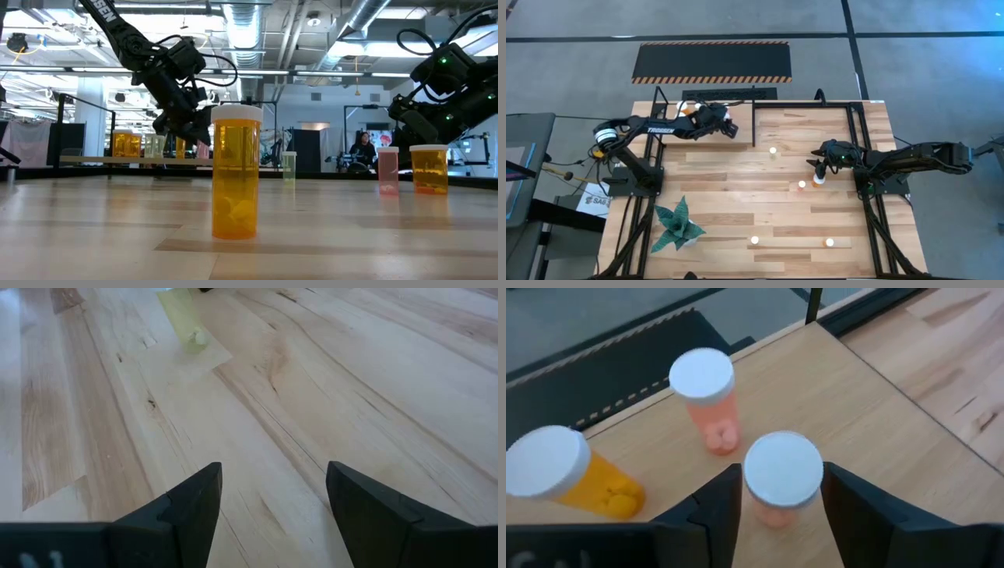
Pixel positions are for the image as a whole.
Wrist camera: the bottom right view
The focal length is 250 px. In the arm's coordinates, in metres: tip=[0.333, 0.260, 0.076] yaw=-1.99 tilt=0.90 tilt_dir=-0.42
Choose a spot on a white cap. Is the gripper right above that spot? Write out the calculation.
White cap: pixel (784, 471)
Going straight down, the gripper lands at: (781, 474)
Offset right in the image ≈ -0.001 m
Offset up in the image ≈ -0.009 m
Image right, in the arm's axes = (cos(yaw), sin(yaw)) = (cos(-1.99), sin(-1.99)) = (-0.407, -0.913)
Image up, in the arm's axes = (-sin(yaw), cos(yaw)) = (0.913, -0.407)
Move = offset right × image right + offset up × image up = -0.001 × (-0.407, -0.913) + (-0.009) × (0.913, -0.407) = (-0.008, 0.005) m
Goal = tip + move = (0.333, 0.260) + (-0.008, 0.005) = (0.325, 0.265) m
Distance to move = √((-0.008)² + 0.005²) = 0.009 m
Lined up (within 0.02 m)? 0.009 < 0.02, so yes
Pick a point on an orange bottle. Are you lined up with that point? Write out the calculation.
Orange bottle: pixel (576, 479)
Going straight down, the gripper lands at: (781, 474)
Offset right in the image ≈ -0.073 m
Offset up in the image ≈ -0.011 m
Image right, in the arm's axes = (cos(yaw), sin(yaw)) = (cos(-1.99), sin(-1.99)) = (-0.407, -0.913)
Image up, in the arm's axes = (-sin(yaw), cos(yaw)) = (0.913, -0.407)
Move = offset right × image right + offset up × image up = -0.073 × (-0.407, -0.913) + (-0.011) × (0.913, -0.407) = (0.020, 0.071) m
Goal = tip + move = (0.333, 0.260) + (0.020, 0.071) = (0.353, 0.331) m
Distance to move = √(0.020² + 0.071²) = 0.074 m
Lined up (within 0.02 m)? 0.074 ≥ 0.02, so no
